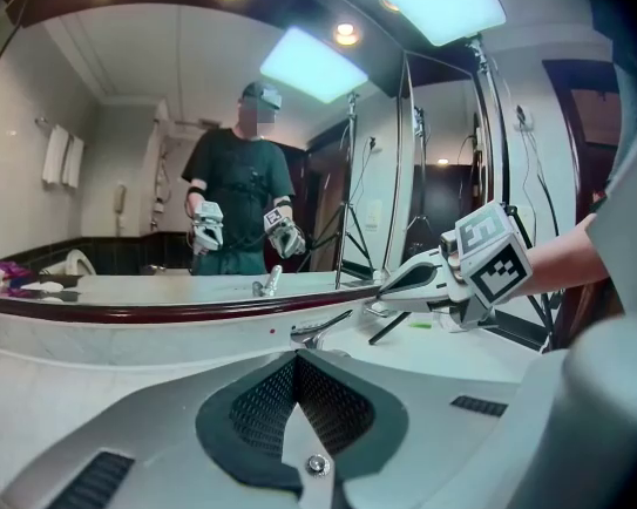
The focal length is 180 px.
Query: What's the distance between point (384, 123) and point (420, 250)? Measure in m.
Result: 0.839
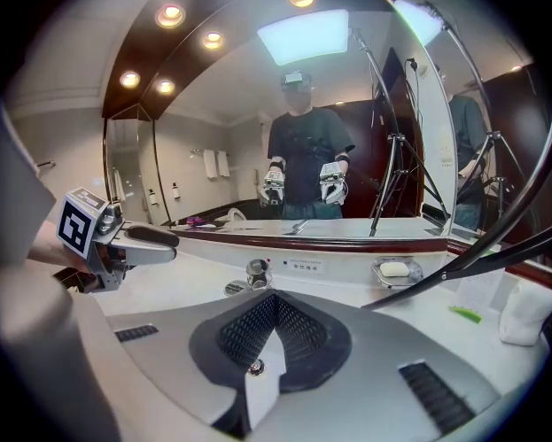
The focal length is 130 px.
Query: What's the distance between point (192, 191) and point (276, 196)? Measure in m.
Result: 1.263
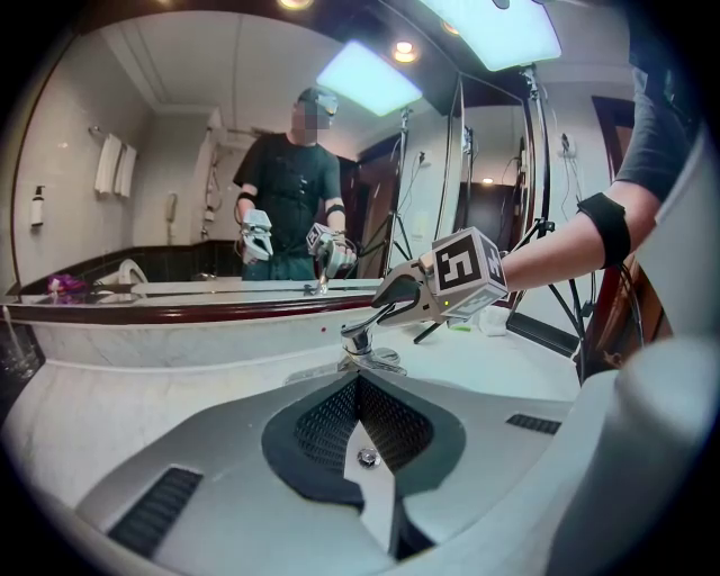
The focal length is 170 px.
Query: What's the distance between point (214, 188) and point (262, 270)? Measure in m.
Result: 1.614
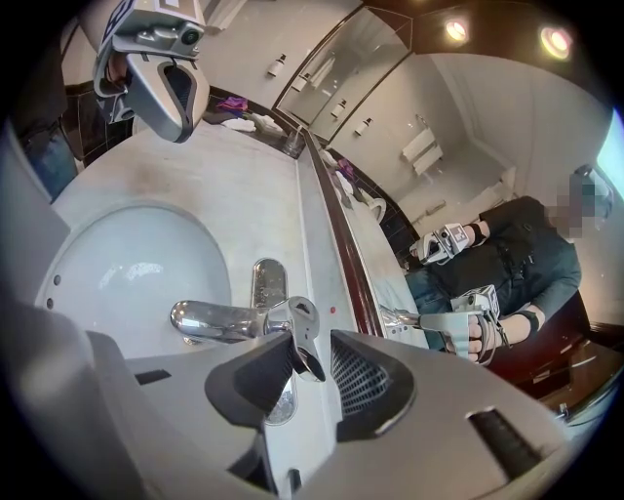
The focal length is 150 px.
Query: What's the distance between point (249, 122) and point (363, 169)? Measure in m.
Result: 1.156
